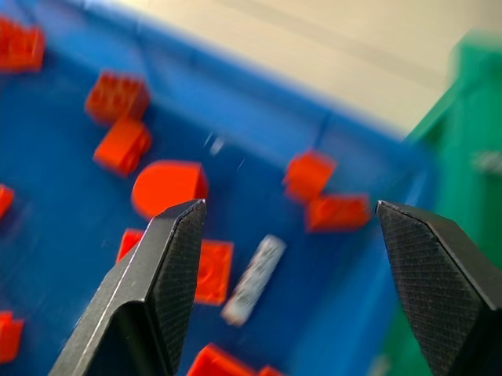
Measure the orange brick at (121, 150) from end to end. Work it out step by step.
Real span ≈ 3.7 cm
Endpoints: (109, 169), (140, 122)
Span in pixels = sqrt((140 - 109)^2 + (169 - 122)^2) = 56 px
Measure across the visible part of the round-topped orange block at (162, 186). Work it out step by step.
Real span ≈ 4.3 cm
Endpoints: (132, 198), (203, 171)
Span in pixels = sqrt((203 - 132)^2 + (198 - 171)^2) = 76 px
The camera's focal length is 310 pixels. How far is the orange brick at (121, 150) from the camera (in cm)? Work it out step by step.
Depth = focal length * real span / span in pixels = 310 * 3.7 / 56 = 20.5 cm
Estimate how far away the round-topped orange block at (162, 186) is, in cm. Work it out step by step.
Depth = focal length * real span / span in pixels = 310 * 4.3 / 76 = 17.5 cm
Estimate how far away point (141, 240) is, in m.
0.07
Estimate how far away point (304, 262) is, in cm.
18.7
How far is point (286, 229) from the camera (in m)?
0.19
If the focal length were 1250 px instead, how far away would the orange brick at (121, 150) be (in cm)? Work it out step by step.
Depth = focal length * real span / span in pixels = 1250 * 3.7 / 56 = 82.6 cm
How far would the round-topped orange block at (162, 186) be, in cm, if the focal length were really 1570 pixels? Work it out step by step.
Depth = focal length * real span / span in pixels = 1570 * 4.3 / 76 = 88.8 cm
